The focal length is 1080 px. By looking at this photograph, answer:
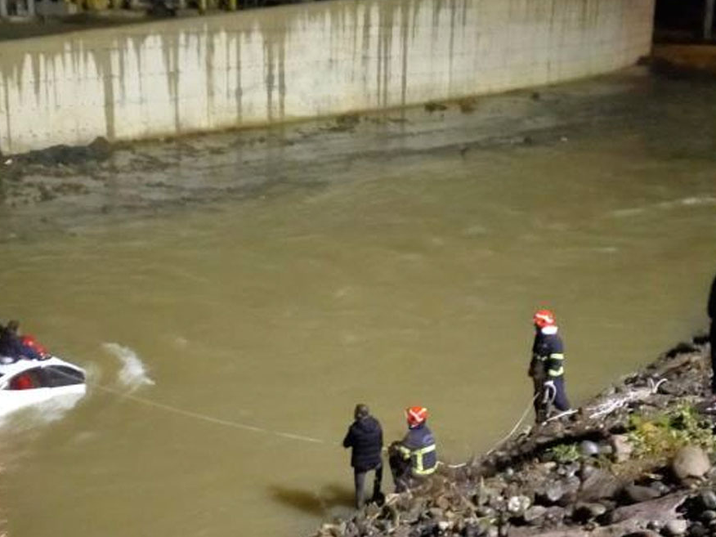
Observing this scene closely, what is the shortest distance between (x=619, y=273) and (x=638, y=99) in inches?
872

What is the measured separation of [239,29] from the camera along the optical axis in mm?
31932

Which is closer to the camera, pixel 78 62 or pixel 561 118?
pixel 78 62

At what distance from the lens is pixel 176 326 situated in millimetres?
16990

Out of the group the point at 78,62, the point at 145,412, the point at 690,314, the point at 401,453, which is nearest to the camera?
the point at 401,453

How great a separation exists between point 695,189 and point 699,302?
9249mm

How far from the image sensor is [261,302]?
18212 mm

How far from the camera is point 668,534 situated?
7.51 metres

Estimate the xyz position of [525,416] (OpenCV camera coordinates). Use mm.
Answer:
(2107, 1866, 13677)

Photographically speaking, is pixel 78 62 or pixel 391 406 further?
pixel 78 62

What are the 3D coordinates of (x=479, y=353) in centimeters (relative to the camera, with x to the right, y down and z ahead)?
(178, 125, 1593)

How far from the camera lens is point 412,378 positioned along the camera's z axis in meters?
15.1

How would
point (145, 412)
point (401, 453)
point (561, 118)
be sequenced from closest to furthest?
point (401, 453) < point (145, 412) < point (561, 118)

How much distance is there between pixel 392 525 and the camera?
385 inches

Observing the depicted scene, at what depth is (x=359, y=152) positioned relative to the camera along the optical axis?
100 ft

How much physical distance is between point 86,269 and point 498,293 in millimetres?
7529

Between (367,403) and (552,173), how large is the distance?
15.6 meters

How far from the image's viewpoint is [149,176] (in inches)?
1063

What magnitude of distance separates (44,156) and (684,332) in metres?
17.6

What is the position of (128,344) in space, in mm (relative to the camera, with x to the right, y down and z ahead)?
(-3456, 1146, 16177)

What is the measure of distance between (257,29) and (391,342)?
60.1ft

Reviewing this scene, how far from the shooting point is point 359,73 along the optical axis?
35.3m
